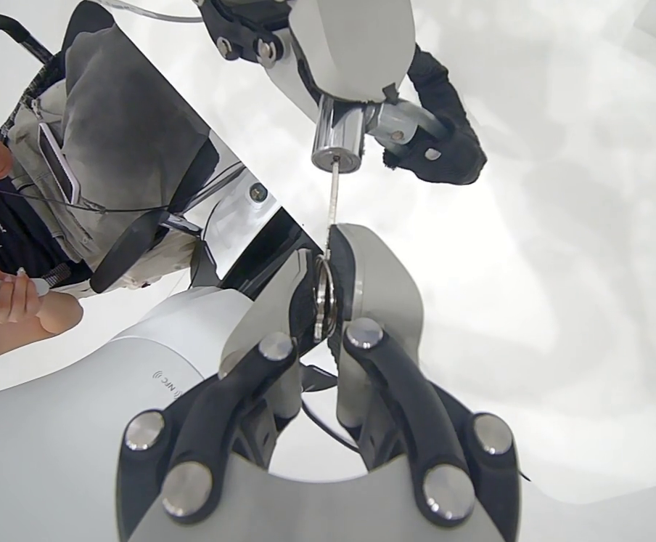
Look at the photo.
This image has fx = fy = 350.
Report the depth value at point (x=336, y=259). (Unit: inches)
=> Roughly 4.2 inches from the viewpoint.
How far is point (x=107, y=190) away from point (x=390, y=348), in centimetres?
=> Estimated: 71.7 centimetres.
